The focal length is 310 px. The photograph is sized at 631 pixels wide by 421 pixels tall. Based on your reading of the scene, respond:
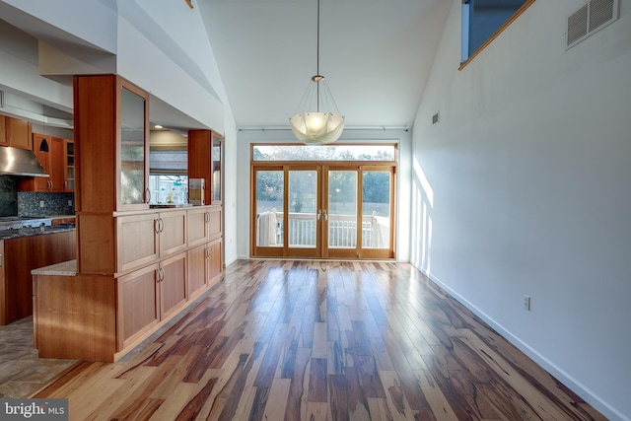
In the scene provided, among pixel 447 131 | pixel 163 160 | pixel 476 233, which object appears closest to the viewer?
pixel 476 233

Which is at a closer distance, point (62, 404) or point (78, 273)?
point (62, 404)

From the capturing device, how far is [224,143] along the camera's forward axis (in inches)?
224

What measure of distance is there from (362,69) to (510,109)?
2.79 meters

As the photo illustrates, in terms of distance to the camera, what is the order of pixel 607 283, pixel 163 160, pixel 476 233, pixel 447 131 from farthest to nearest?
pixel 163 160 > pixel 447 131 > pixel 476 233 > pixel 607 283

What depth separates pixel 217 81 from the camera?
16.6 feet

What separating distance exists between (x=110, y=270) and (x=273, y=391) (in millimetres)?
1615

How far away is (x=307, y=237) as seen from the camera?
6.70 metres

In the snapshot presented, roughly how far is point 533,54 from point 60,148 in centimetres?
680

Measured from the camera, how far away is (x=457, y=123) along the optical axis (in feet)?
13.8

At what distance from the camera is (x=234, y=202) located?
639 cm

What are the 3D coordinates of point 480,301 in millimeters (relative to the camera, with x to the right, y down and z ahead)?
(1890, 1038, 3543)

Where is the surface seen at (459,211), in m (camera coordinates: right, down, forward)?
(1.90, 0.01, 4.07)

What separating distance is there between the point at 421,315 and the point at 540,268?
142cm

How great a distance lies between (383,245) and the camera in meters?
6.64

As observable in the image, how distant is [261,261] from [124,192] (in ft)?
13.2

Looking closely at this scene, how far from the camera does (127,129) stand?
2.69m

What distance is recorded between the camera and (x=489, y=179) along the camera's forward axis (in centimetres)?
338

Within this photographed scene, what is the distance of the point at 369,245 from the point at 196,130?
407cm

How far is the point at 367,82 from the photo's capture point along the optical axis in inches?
213

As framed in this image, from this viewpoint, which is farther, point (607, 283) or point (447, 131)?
point (447, 131)

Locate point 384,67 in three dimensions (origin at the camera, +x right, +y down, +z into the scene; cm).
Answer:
(114, -238, 514)

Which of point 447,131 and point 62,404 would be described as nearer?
point 62,404
